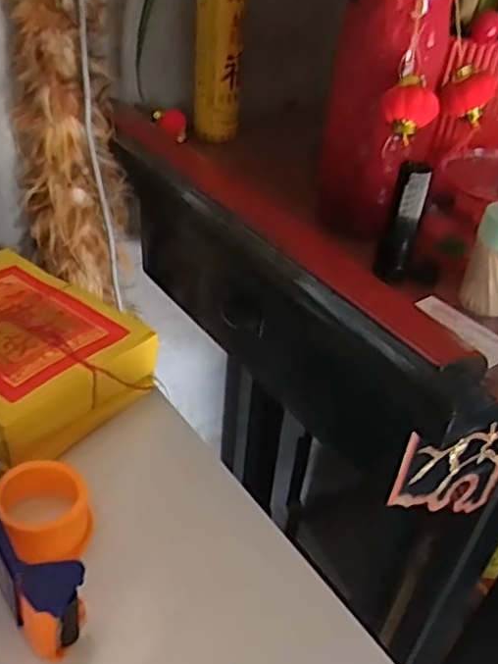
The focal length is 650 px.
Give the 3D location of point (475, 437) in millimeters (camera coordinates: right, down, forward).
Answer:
(214, 102, 606)

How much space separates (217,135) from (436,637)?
2.994 feet

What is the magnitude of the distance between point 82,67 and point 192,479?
417 mm

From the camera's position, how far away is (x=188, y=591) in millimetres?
496

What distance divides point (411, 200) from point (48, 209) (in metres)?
0.411

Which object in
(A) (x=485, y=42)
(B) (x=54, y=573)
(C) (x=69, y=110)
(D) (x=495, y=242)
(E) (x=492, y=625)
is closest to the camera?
(B) (x=54, y=573)

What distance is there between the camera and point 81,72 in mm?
675

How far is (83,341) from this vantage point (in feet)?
1.951

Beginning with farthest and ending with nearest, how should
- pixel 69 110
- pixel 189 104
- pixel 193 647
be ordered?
pixel 189 104, pixel 69 110, pixel 193 647

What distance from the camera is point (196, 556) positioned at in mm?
516

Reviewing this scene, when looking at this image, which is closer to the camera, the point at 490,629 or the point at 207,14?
the point at 207,14

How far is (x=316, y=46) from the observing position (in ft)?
2.734

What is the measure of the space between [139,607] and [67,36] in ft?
1.746

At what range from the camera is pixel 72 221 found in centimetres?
74.9

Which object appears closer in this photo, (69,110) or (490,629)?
(69,110)

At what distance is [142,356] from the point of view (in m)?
0.606

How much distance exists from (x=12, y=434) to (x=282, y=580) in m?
0.246

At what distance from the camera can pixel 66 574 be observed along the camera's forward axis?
1.352 ft

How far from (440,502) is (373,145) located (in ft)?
1.136

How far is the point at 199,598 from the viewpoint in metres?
0.490

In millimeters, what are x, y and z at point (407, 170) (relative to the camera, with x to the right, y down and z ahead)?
(126, -126, 540)

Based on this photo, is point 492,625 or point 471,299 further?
point 492,625

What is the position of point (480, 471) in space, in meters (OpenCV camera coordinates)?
(0.241, 0.147, 0.665)
